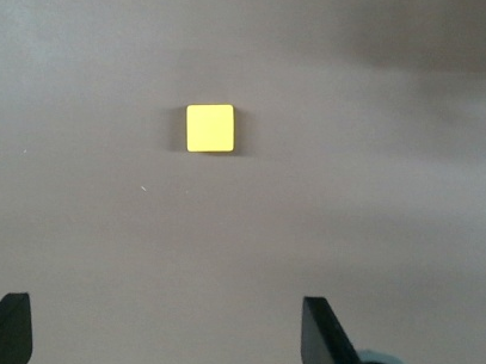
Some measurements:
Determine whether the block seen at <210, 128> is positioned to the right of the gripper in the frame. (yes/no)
Yes.
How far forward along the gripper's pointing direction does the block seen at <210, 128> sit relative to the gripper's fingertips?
340 mm.
